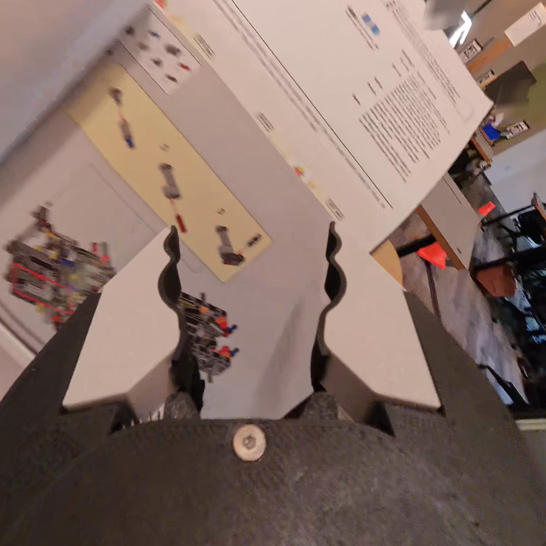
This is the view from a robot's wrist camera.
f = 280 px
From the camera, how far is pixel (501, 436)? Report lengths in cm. About 6 cm.
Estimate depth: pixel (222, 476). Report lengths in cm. About 5 cm from the camera.
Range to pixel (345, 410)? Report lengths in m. About 0.07 m from the camera.
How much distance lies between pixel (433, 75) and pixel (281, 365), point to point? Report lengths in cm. Somewhere around 26 cm.
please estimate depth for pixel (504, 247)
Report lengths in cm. I'd estimate 516 cm.
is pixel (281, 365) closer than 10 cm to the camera No
